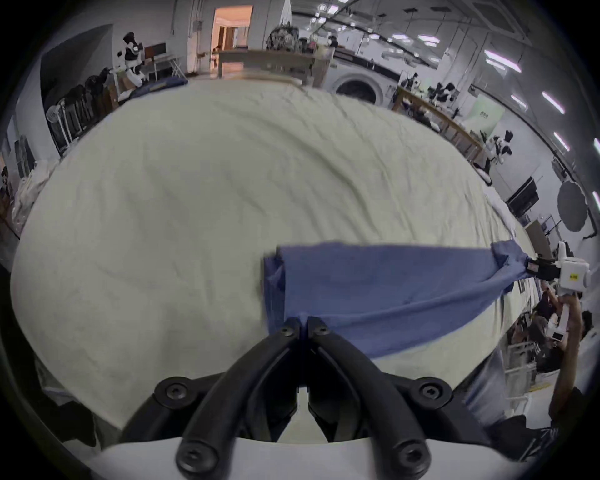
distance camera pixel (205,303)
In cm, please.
It's about 14 centimeters away.

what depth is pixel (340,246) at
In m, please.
Close to 0.20 meters.

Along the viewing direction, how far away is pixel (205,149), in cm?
Looks like 24 centimeters.

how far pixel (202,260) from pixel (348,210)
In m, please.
That's roughly 0.20 meters.

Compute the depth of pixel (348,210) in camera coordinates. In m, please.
Roughly 0.24 meters.

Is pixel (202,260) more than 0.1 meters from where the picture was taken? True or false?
true

